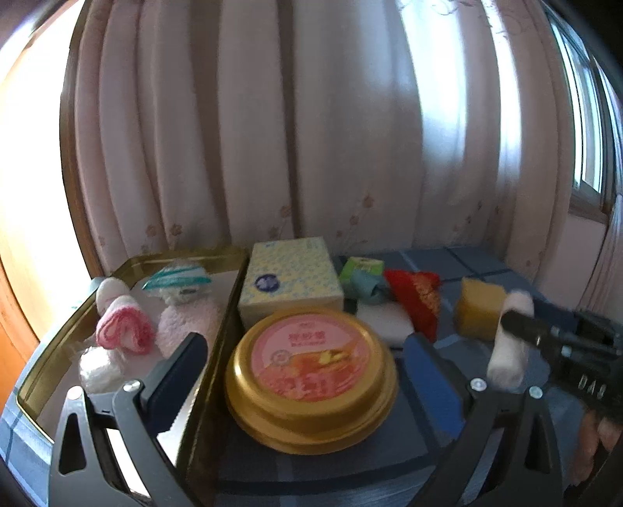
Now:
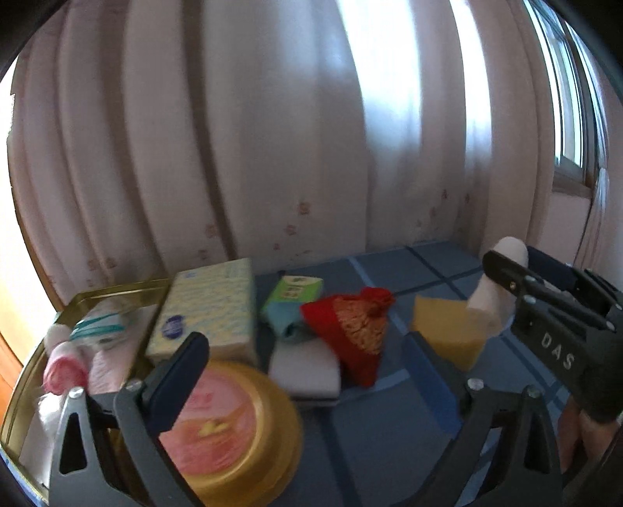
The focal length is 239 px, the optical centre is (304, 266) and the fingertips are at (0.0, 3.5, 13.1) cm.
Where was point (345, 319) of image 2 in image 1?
[418, 284]
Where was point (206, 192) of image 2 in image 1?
[286, 177]
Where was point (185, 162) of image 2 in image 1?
[272, 146]
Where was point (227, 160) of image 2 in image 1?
[310, 150]
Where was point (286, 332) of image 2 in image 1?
[371, 292]
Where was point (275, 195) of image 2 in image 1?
[346, 187]
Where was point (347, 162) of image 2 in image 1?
[406, 167]
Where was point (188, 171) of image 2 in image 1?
[274, 155]
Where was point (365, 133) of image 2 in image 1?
[422, 144]
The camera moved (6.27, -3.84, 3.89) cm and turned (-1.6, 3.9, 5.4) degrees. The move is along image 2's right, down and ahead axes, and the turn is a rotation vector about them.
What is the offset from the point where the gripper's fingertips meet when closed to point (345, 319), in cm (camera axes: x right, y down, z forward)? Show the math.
In image 1: (418, 284)
Lens distortion: too large to triangulate
Depth ≈ 17.4 cm
Right of the camera = (x − centre x) × depth / focal length = (345 − 304) × 17.4 / 239 = 3.0 cm
Down from the camera = (y − centre y) × depth / focal length = (319 − 266) × 17.4 / 239 = 3.9 cm
Offset = (right, down, depth) − fingertips = (3.0, 3.9, 17.4) − (0.0, 3.5, 13.1) = (3.0, 0.4, 4.3) cm
Would closing now pinch that exact spot? no
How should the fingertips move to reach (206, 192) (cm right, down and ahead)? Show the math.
In image 1: (286, 177)
Lens distortion: too large to triangulate
Depth ≈ 26.4 cm
Right of the camera ≈ -11.9 cm
Down from the camera ≈ -9.0 cm
Offset = (right, down, depth) − fingertips = (-11.9, -9.0, 26.4) − (0.0, 3.5, 13.1) = (-11.9, -12.5, 13.3) cm
Would closing now pinch that exact spot? no
